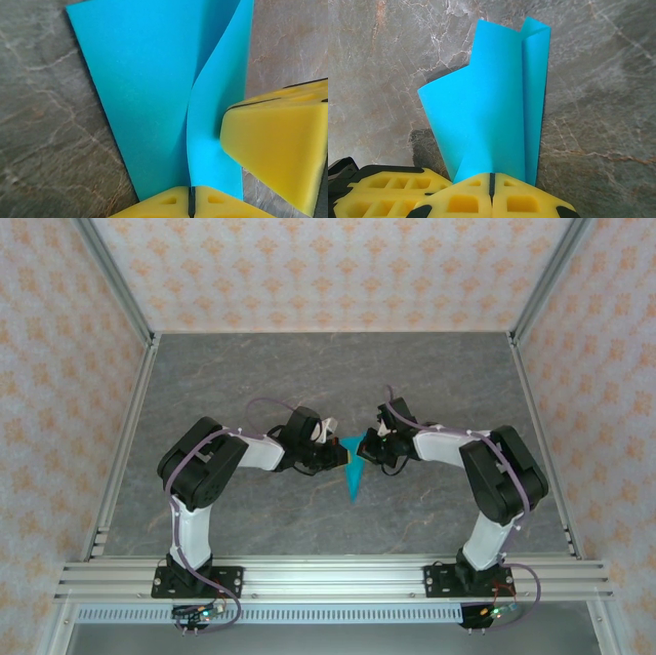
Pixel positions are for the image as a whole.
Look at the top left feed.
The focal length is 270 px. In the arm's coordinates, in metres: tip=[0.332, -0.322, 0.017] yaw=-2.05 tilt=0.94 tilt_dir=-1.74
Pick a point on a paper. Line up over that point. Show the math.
Paper: at (157, 74)
Where the gripper would land: (178, 194)
Error right in the picture ≈ -0.011 m
Error up in the picture ≈ 0.045 m
Picture right, in the arm's axes = (cos(yaw), sin(yaw)) = (cos(-2.05), sin(-2.05)) = (-0.461, -0.887)
Picture up, in the arm's axes = (-sin(yaw), cos(yaw)) = (0.887, -0.461)
Move = error right × picture right + error up × picture up = -0.011 × (-0.461, -0.887) + 0.045 × (0.887, -0.461) = (0.045, -0.011) m
Goal = tip + move = (0.332, -0.322) + (0.045, -0.011) = (0.377, -0.333) m
Length of the move = √(0.045² + (-0.011)²) = 0.046 m
Already lined up (within 0.02 m)? 0.046 ≥ 0.02, so no
